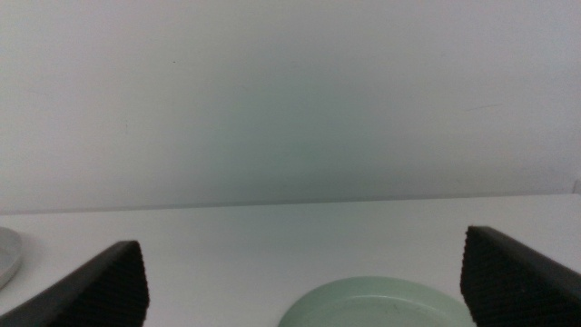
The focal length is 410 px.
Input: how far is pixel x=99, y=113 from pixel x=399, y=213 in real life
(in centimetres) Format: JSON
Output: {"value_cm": 47}
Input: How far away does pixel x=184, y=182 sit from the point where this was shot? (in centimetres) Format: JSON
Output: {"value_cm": 67}
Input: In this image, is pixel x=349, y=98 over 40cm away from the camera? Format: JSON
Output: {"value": true}
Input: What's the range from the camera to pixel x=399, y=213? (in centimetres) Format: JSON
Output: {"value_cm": 58}
